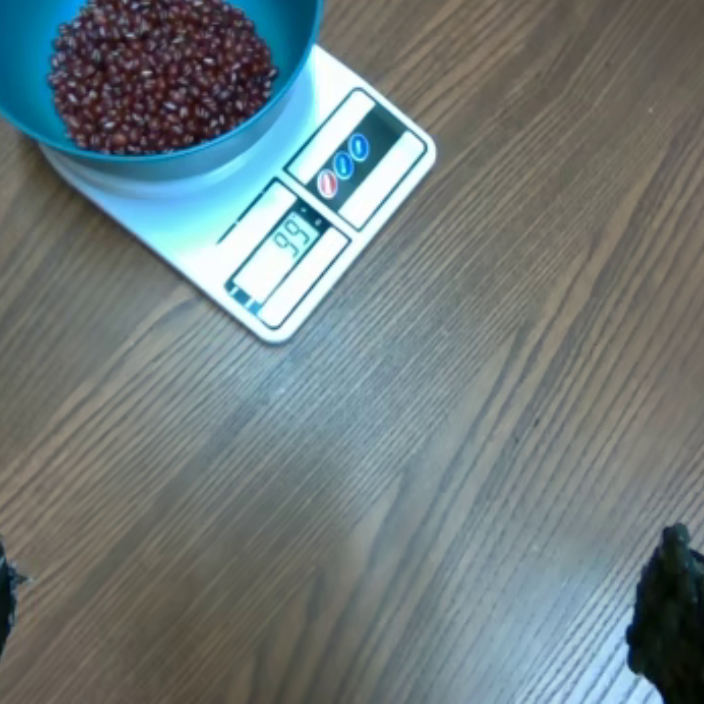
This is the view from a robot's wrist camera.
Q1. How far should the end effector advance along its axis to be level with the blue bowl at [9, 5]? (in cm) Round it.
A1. The blue bowl at [9, 5] is 29 cm ahead.

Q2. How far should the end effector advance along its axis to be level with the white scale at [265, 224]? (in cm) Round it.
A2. The white scale at [265, 224] is 28 cm ahead.

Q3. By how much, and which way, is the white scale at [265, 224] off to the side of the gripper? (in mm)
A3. Estimate: 38 mm left.

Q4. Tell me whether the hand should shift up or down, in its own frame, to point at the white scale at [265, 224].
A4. You'd move down.

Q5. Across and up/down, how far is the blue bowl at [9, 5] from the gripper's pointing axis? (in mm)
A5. Shift 158 mm left and 78 mm up.

